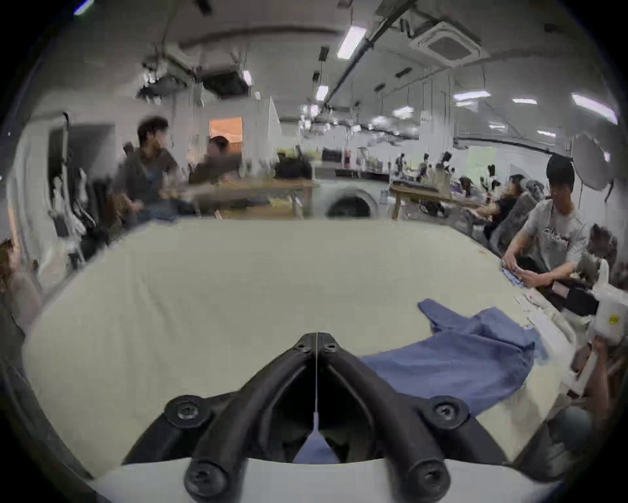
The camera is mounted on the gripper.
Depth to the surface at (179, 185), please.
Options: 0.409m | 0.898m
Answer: 0.898m
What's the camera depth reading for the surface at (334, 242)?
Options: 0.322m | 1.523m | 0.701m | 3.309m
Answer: 0.701m
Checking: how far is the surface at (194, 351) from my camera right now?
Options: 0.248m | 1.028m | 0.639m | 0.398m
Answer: 0.248m
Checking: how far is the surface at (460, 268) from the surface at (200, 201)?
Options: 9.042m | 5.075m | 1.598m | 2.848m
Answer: 1.598m
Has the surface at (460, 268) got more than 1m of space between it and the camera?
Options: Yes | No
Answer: No
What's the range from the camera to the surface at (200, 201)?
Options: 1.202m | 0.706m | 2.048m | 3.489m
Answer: 1.202m
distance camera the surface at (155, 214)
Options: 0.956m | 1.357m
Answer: 0.956m
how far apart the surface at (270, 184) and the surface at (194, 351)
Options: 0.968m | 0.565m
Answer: 0.968m
